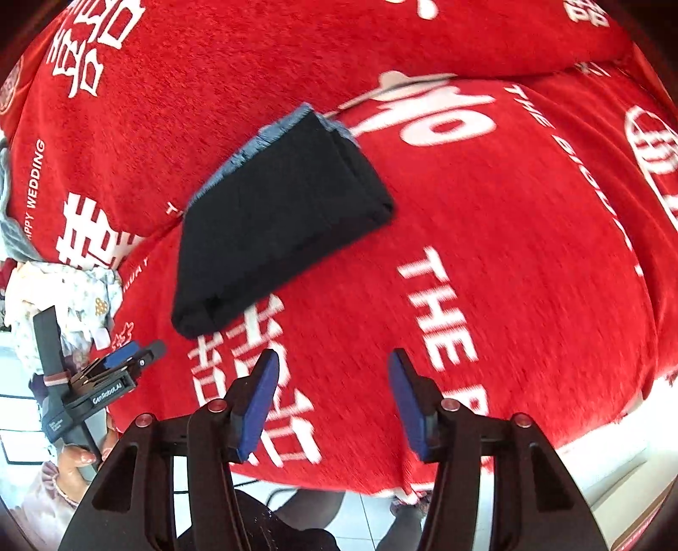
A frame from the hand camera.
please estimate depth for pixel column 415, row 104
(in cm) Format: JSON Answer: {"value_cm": 29.8}
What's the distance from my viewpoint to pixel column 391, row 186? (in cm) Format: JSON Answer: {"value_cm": 27.6}
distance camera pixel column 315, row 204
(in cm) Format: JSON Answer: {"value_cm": 23.6}
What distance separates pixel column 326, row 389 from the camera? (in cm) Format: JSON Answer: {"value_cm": 25.4}
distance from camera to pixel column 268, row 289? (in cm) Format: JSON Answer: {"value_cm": 29.8}
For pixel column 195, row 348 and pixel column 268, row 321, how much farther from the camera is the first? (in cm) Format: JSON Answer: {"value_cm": 5.9}
